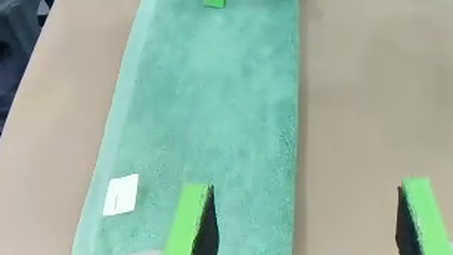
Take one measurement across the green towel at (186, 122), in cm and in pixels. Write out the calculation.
Physical size ≈ 17.5 cm
Opposite edges: (108, 118), (296, 128)
Size in the image = √((296 - 108)² + (128 - 118)²) = 188 px
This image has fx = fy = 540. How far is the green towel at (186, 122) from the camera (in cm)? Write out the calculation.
Depth = focal length × physical size / size in the image = 540 × 17.5 / 188 = 50.3 cm
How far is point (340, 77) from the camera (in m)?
0.52
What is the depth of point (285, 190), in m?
0.43
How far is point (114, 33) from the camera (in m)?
0.55
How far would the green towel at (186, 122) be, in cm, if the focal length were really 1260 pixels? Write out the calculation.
Depth = focal length × physical size / size in the image = 1260 × 17.5 / 188 = 117.3 cm
